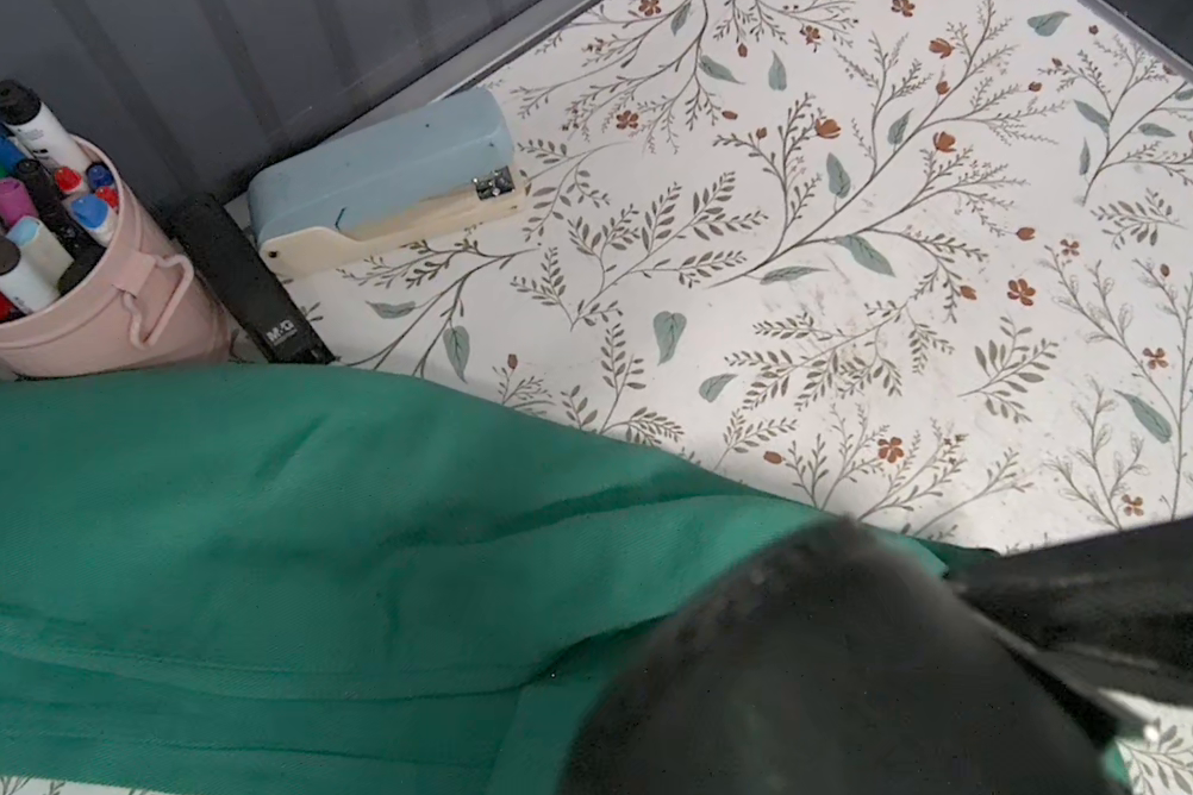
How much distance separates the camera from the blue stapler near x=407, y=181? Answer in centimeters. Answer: 42.8 cm.
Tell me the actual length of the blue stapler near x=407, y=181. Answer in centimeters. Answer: 14.2 cm.
